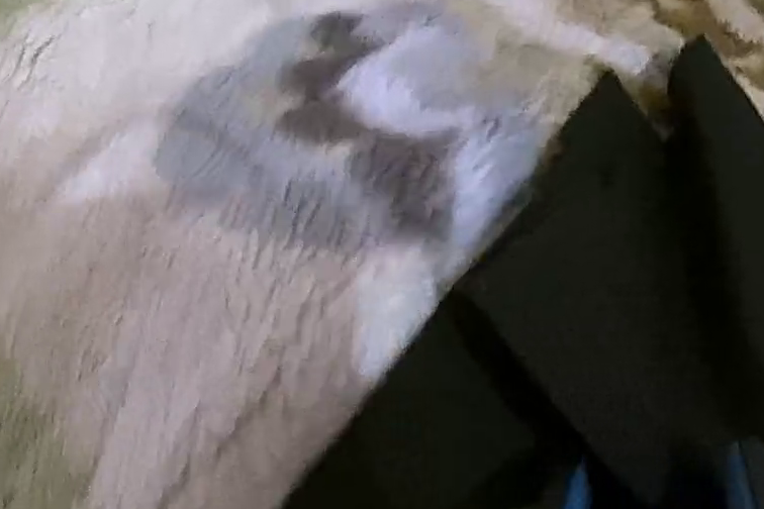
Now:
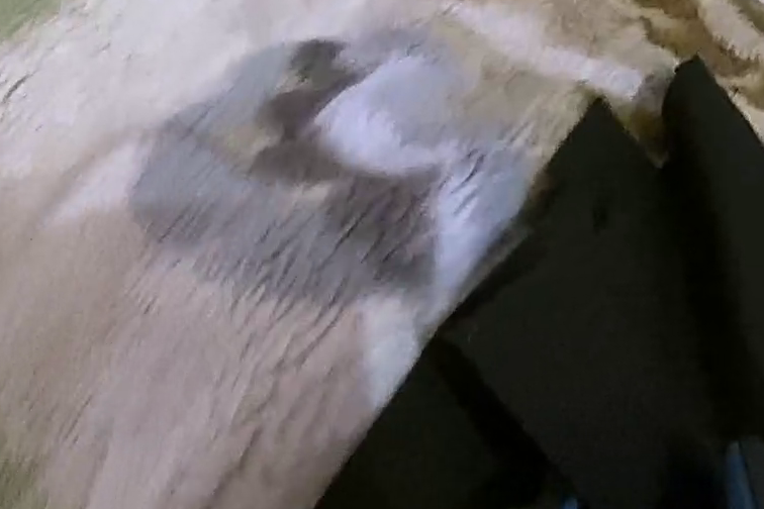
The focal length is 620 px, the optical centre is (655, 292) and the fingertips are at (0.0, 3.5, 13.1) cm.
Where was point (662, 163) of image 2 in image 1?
[667, 135]
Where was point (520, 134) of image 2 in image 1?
[534, 103]
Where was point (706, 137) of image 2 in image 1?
[710, 117]
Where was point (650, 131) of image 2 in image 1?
[657, 106]
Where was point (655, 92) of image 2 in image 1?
[661, 70]
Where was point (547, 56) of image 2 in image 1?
[558, 31]
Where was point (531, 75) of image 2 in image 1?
[543, 49]
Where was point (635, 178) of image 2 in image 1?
[640, 155]
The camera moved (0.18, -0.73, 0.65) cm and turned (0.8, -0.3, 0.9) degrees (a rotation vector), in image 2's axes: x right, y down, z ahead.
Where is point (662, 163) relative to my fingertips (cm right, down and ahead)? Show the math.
Match in image 1: (667, 135)
Lens distortion: too large to triangulate
Estimated depth: about 16.2 cm
Right of the camera = (x - centre x) * depth / focal length = (662 - 655) * 16.2 / 620 = 0.2 cm
Down from the camera = (y - centre y) * depth / focal length = (163 - 292) * 16.2 / 620 = -3.4 cm
From the fingertips = (right, down, depth) - fingertips = (0.2, -3.4, 16.2) - (0.0, 3.5, 13.1) = (0.2, -6.9, 3.1) cm
If I closed now, would that point be between the fingertips? no
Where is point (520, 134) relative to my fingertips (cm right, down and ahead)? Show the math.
Match in image 1: (534, 103)
Lens distortion: too large to triangulate
Estimated depth: about 14.0 cm
Right of the camera: about -3.2 cm
Down from the camera: about -3.7 cm
From the fingertips = (right, down, depth) - fingertips = (-3.2, -3.7, 14.0) - (0.0, 3.5, 13.1) = (-3.2, -7.2, 0.9) cm
If I closed now, would that point be between the fingertips? no
